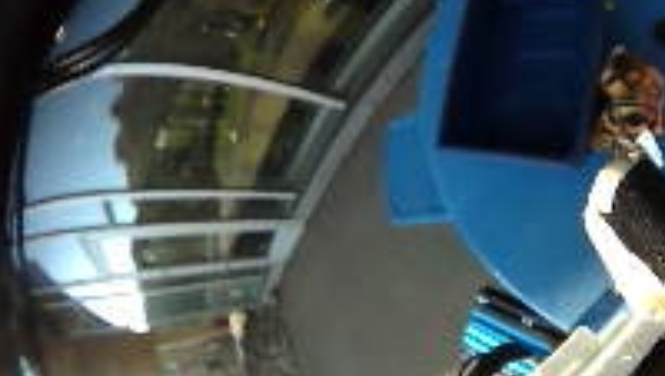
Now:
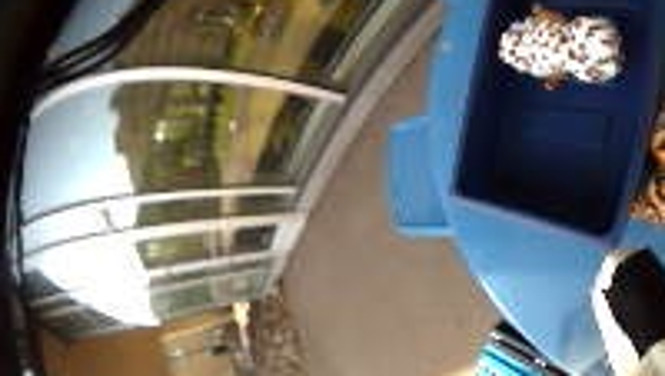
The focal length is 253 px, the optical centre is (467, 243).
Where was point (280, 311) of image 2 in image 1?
[277, 321]
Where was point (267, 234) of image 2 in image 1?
[265, 241]
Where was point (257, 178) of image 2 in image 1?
[257, 182]
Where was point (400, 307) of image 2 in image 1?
[396, 309]
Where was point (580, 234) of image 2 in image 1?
[549, 161]
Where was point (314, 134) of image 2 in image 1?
[314, 141]
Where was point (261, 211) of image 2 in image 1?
[259, 216]
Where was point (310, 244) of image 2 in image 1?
[308, 249]
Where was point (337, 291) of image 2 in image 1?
[334, 297]
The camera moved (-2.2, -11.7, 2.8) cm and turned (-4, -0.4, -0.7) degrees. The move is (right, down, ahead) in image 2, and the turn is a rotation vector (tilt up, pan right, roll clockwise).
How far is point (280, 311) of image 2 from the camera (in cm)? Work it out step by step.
Match in image 1: (277, 321)
Lens distortion: too large to triangulate
Depth by eye ~ 361.3 cm
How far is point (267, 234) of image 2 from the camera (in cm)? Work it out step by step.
Match in image 1: (265, 241)
Lens distortion: too large to triangulate
Depth by eye ~ 263.7 cm
